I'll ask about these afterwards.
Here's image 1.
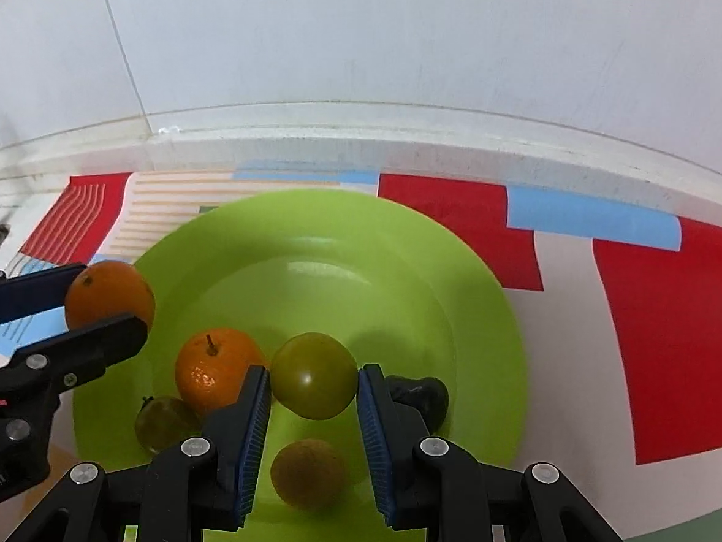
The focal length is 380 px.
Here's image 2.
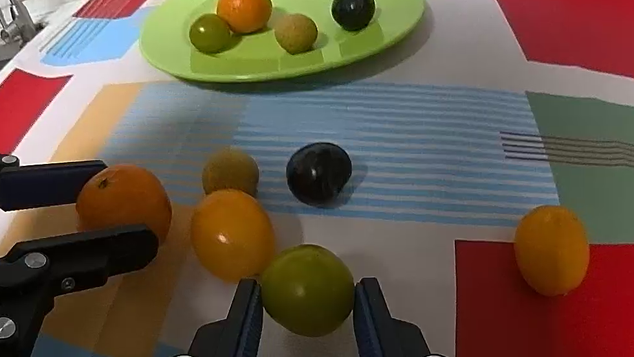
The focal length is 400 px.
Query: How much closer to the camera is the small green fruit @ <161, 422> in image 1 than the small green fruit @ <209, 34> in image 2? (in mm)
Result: 115
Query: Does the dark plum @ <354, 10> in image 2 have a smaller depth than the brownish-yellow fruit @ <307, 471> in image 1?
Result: No.
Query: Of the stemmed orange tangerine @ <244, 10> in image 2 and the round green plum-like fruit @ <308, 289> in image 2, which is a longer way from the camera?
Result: stemmed orange tangerine
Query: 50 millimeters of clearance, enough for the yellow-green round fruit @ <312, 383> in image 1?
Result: Yes.
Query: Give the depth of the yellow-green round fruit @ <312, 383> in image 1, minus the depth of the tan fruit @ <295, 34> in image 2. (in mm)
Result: -128
